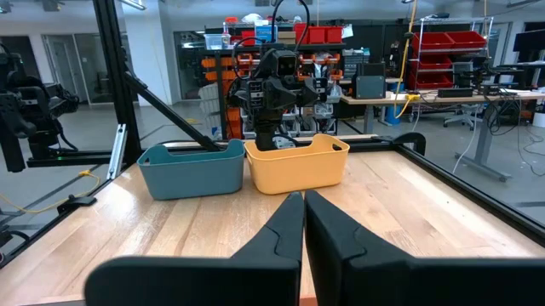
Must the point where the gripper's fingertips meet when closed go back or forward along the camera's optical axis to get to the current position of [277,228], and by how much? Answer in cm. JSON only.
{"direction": "back", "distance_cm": 3.7}

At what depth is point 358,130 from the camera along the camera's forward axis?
3367 millimetres

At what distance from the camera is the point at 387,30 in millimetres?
4201

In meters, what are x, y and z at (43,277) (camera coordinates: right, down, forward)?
(-0.290, 0.156, 0.344)

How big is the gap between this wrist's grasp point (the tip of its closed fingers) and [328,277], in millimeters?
39

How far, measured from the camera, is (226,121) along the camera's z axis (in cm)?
283.8

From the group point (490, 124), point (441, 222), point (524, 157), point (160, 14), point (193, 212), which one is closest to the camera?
point (441, 222)

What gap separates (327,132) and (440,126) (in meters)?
2.695

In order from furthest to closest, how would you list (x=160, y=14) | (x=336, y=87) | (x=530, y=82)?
(x=160, y=14) > (x=530, y=82) > (x=336, y=87)

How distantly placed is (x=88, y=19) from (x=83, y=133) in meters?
2.512

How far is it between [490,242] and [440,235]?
0.060 metres

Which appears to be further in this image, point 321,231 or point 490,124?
point 490,124

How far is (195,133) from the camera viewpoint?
733 mm

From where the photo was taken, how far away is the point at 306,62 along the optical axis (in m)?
2.267

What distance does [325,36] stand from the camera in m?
2.289

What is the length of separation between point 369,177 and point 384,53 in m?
4.255

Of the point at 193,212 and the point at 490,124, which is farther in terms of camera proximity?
the point at 490,124

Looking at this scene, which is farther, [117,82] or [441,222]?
[117,82]

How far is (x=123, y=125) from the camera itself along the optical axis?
711 mm

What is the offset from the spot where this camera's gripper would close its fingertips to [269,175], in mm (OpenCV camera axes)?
(-19, 24, 436)

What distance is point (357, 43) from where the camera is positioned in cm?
424.4

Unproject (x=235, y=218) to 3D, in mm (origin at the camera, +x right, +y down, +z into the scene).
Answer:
(-65, 108, 465)

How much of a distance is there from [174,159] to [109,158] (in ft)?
0.883

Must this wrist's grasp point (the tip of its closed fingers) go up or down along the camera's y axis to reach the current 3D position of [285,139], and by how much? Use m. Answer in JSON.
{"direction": "up", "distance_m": 0.060}

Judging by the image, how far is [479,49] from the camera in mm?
3493

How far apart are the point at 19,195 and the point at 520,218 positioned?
10.263 ft

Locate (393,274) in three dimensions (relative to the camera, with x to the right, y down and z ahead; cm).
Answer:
(1.8, 1.8, 4.0)
